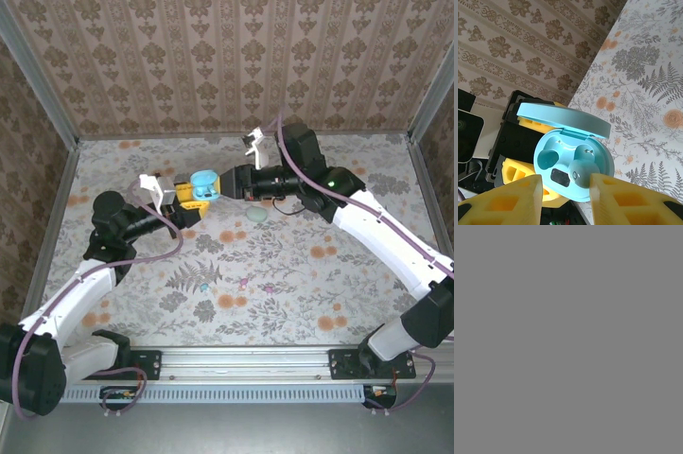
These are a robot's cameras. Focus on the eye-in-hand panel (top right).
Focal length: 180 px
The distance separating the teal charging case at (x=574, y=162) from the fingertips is 1.9 cm.
